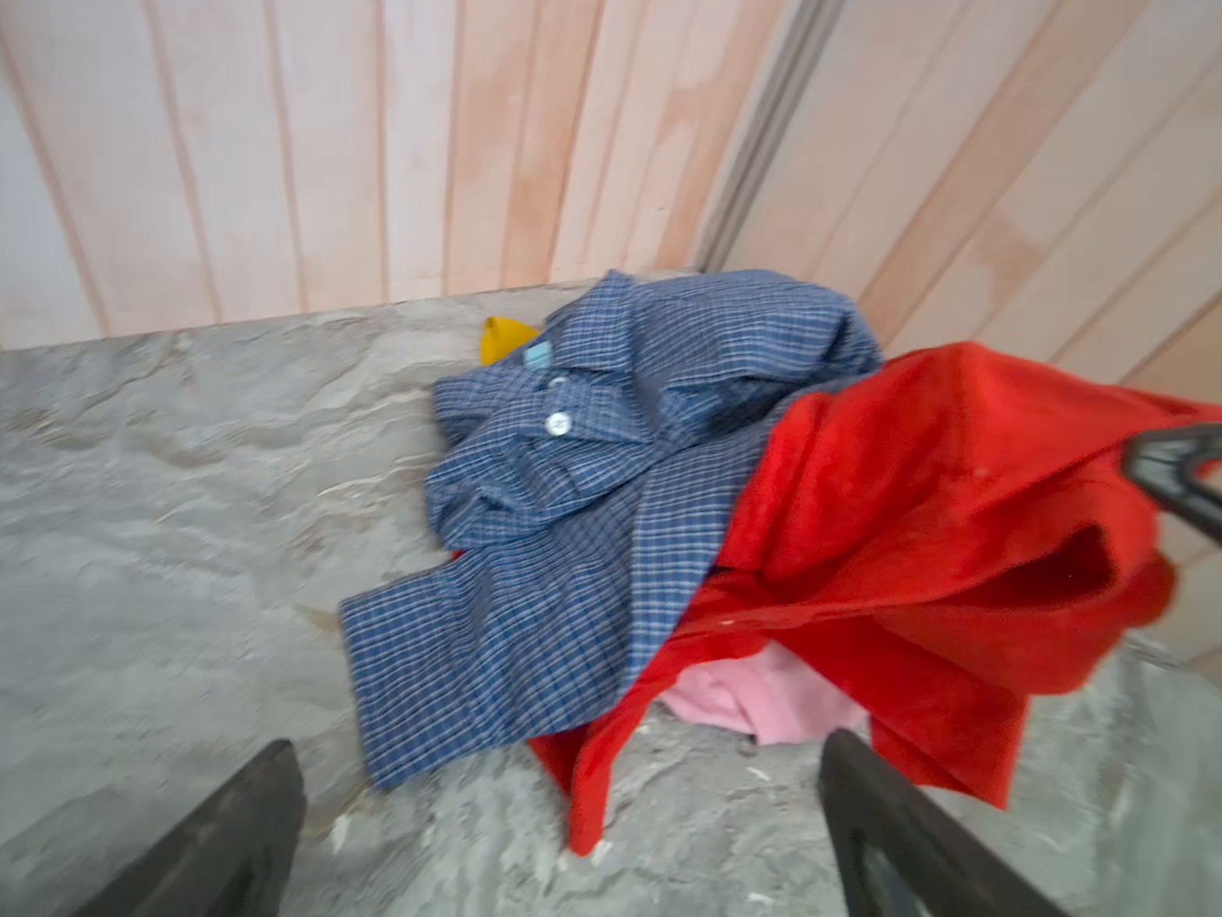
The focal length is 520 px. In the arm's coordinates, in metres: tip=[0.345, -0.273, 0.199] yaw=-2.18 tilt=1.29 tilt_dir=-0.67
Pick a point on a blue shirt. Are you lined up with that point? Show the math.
Blue shirt: at (556, 500)
Spot straight below the gripper: below the picture
Gap right in the picture ≈ 0.027 m
Gap up in the picture ≈ 0.173 m
Picture right, in the arm's axes = (cos(yaw), sin(yaw)) = (cos(-2.18), sin(-2.18)) = (-0.572, -0.820)
Picture up, in the arm's axes = (-sin(yaw), cos(yaw)) = (0.820, -0.572)
Move = gap right * picture right + gap up * picture up = 0.027 * (-0.572, -0.820) + 0.173 * (0.820, -0.572) = (0.126, -0.121) m
Goal = tip + move = (0.345, -0.273) + (0.126, -0.121) = (0.471, -0.394) m
Length of the move = sqrt(0.126^2 + (-0.121)^2) = 0.175 m
Lined up (within 0.02 m)? 0.175 >= 0.02, so no
